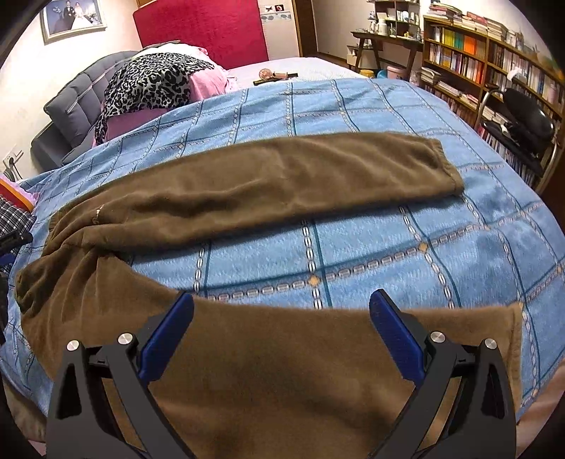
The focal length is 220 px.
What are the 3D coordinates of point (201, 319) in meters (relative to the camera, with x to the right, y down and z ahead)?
(-0.075, 0.084, 0.185)

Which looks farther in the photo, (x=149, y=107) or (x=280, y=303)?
(x=149, y=107)

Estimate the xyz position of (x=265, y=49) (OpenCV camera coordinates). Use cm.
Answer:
(-22.7, -276.3, 243.8)

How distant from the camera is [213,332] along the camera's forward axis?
0.567 feet

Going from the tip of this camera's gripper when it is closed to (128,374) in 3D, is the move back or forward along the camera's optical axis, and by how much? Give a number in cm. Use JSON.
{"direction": "back", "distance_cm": 8.4}

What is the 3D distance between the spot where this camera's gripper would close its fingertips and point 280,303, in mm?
91

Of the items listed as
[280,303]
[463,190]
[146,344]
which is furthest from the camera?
[463,190]

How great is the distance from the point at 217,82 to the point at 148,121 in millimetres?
479

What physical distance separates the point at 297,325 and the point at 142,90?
1154 millimetres

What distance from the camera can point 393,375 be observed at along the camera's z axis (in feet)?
0.409

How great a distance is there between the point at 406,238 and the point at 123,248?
0.386m

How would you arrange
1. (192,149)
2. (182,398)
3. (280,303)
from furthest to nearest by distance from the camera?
(192,149)
(280,303)
(182,398)

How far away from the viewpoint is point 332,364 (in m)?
0.140

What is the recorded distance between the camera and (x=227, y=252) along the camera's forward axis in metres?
0.259

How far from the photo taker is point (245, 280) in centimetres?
23.4

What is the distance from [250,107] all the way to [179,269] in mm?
440

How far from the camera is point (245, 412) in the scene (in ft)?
0.414

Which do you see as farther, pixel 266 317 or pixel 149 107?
pixel 149 107

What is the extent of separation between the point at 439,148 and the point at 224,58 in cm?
331.3

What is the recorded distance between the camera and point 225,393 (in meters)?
0.137

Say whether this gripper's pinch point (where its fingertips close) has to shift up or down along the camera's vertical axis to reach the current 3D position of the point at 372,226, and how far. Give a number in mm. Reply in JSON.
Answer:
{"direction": "up", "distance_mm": 43}

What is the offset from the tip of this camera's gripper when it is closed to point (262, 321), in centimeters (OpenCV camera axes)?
(-1.6, 4.0, 4.4)

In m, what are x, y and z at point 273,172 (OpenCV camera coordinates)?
(-0.010, -0.090, 0.323)

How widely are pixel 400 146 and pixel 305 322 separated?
325 millimetres

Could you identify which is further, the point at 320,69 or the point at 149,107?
the point at 320,69

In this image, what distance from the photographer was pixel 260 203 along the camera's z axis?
28.8cm

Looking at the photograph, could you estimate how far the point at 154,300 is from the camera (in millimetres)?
215
